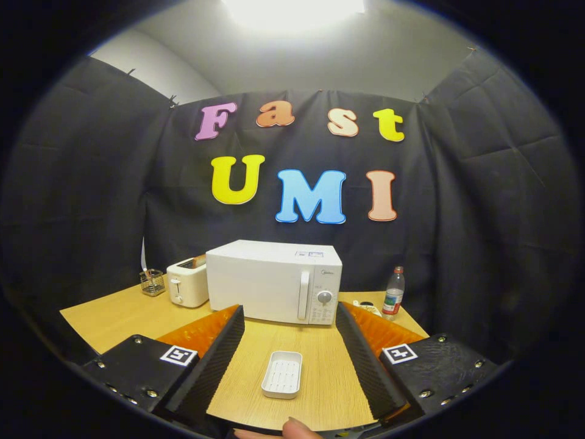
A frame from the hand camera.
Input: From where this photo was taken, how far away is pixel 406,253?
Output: Approximately 90.2 centimetres
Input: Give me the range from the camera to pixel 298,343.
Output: Approximately 42.8 centimetres
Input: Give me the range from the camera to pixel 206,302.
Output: Approximately 63.2 centimetres
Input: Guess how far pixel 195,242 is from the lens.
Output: Approximately 100.7 centimetres
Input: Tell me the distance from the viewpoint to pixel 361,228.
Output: Approximately 93.7 centimetres
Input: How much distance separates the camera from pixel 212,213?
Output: Approximately 101.4 centimetres
